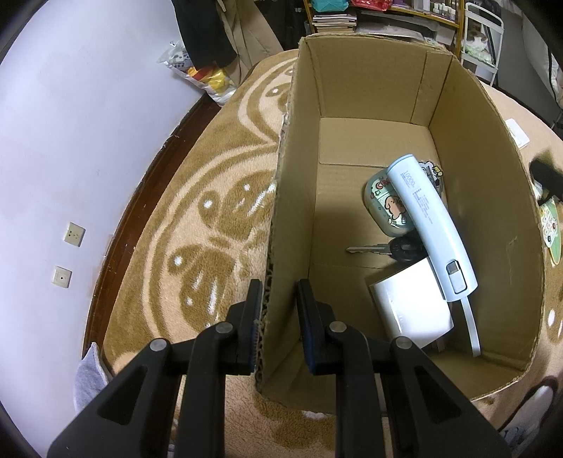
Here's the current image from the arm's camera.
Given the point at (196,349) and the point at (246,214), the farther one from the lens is the point at (246,214).
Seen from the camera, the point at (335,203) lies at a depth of 19.1 centimeters.
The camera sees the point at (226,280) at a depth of 20.7 centimeters.
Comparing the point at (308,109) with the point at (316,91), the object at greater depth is the point at (316,91).
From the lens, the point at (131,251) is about 89.0 centimeters away.
